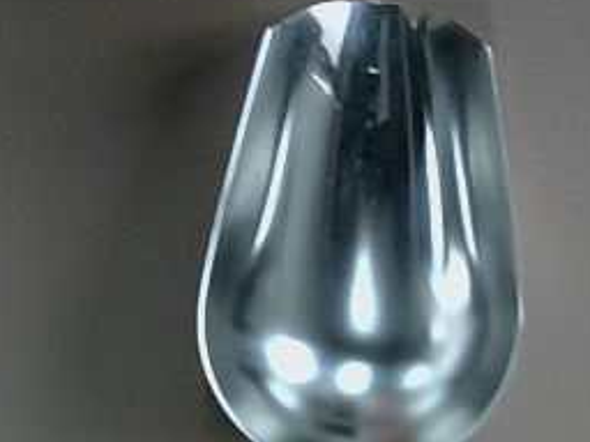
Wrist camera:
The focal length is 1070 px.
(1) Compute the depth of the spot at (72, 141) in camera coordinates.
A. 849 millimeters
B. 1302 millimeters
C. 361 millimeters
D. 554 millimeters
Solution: C
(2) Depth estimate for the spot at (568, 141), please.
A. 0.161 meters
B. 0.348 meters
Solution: B
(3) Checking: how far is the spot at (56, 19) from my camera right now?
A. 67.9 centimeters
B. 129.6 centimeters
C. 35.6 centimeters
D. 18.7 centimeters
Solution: C
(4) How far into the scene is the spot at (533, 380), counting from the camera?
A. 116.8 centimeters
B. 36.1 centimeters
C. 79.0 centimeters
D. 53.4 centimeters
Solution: B
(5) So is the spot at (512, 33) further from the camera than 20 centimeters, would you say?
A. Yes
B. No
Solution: A
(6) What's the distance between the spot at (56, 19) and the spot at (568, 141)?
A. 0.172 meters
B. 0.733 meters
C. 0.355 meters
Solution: A
